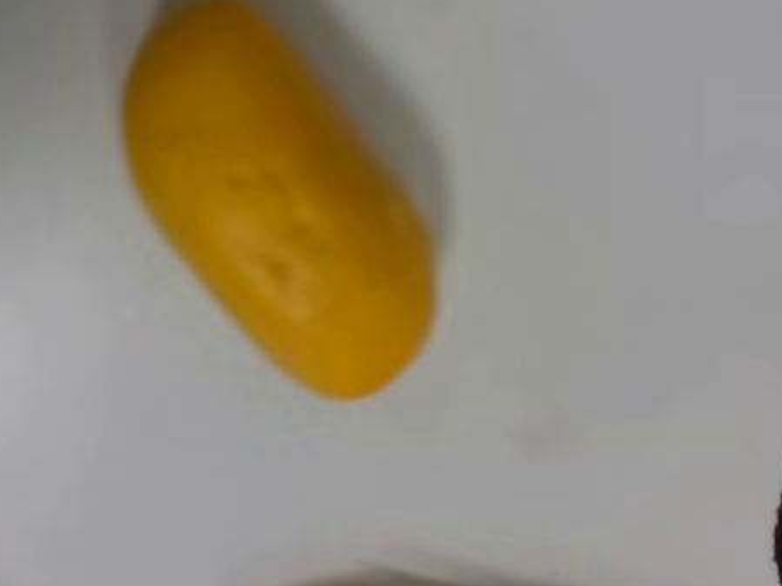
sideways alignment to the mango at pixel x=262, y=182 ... left by 2.3cm
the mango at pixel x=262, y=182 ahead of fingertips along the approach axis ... 13.0cm
